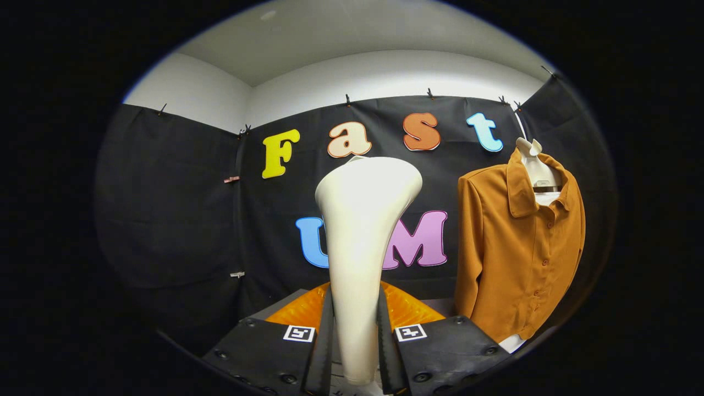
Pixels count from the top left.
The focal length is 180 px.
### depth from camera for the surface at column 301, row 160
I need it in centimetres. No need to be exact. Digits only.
96

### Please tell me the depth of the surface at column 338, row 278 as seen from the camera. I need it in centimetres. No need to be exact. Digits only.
11

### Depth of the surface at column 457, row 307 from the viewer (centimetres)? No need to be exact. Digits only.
30

